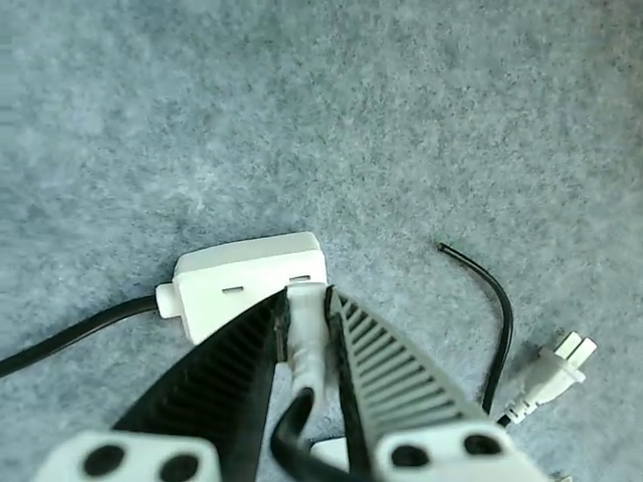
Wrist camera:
How much farther into the scene does point (x=610, y=210) lie than point (x=29, y=189), in centimetres? Digits only.
8.8
Give me the depth of point (x=20, y=264). (Unit: centimetres) Digits only.
14.9
camera to point (x=209, y=102) distance pls
(Unit: centimetres) Digits only.
15.1
What's farther from the viewpoint: point (x=518, y=173) or point (x=120, y=208)?
point (x=518, y=173)
What depth would a depth sensor at the camera report for point (x=388, y=119), in centimetres? Digits only.
17.6
Give an estimate of the distance between point (x=209, y=102) and point (x=610, y=210). (Unit: centimetres) Digits only.
20.2
